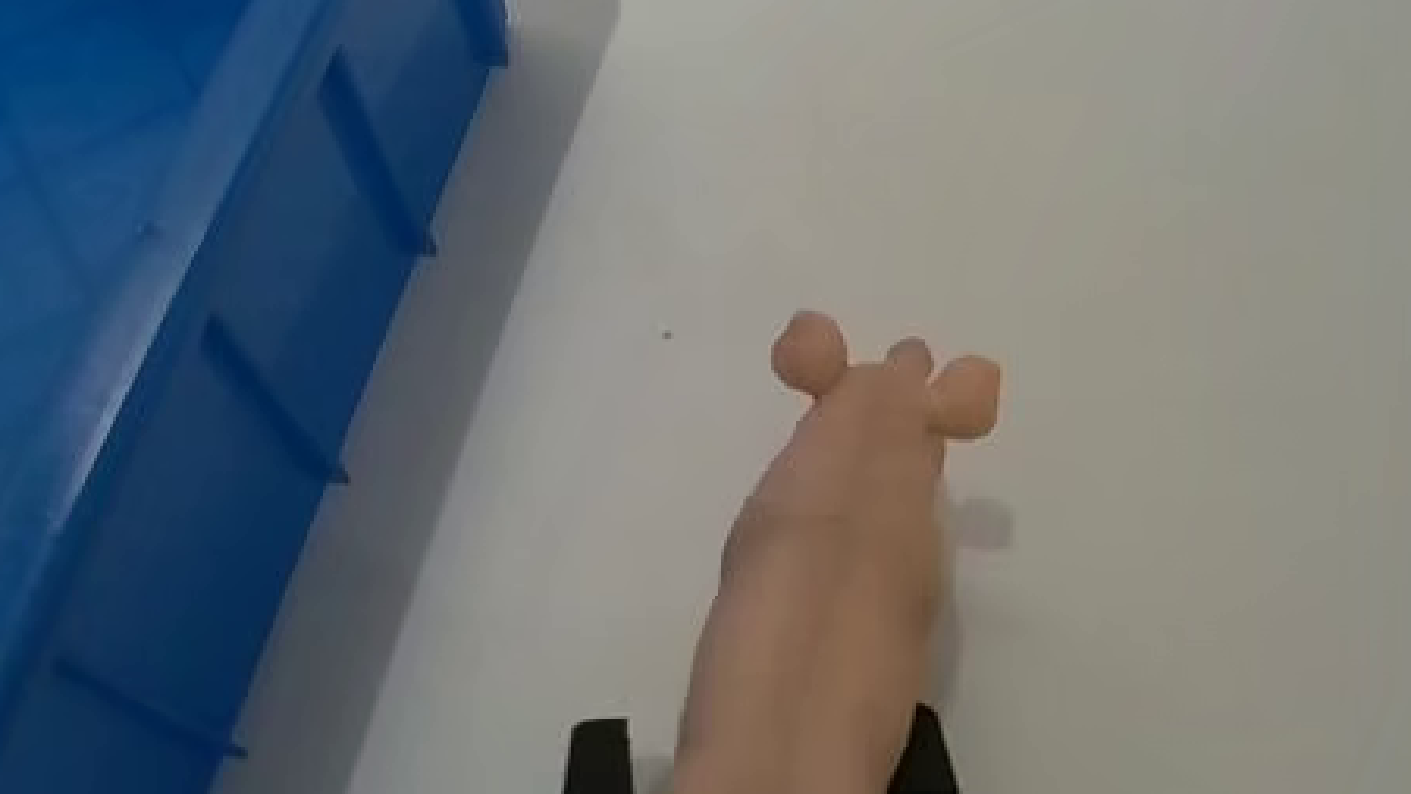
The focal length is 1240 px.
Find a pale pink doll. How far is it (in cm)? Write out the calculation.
Location: (819, 604)
Endpoints: (700, 639), (922, 696)
Span in pixels = sqrt((922 - 700)^2 + (696 - 639)^2) = 229 px
Real span ≈ 2.9 cm
Distance from the camera = focal length * real span / span in pixels = 1240 * 2.9 / 229 = 15.7 cm
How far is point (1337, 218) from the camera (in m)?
0.227
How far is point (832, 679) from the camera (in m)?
0.148
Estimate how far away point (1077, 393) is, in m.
0.213
